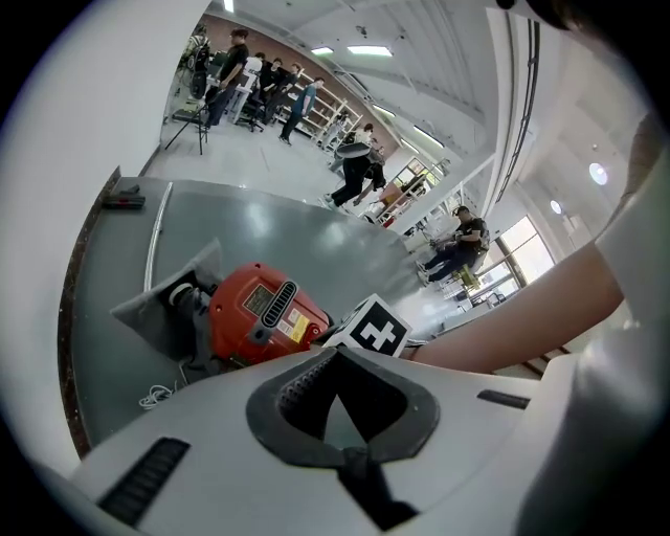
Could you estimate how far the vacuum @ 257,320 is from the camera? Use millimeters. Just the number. 260
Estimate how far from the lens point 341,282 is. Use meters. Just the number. 1.152
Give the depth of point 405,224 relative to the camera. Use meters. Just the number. 2.975
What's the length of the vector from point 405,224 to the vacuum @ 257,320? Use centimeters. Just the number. 330.4
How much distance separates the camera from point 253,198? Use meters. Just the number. 1.040
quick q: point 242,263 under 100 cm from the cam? Yes
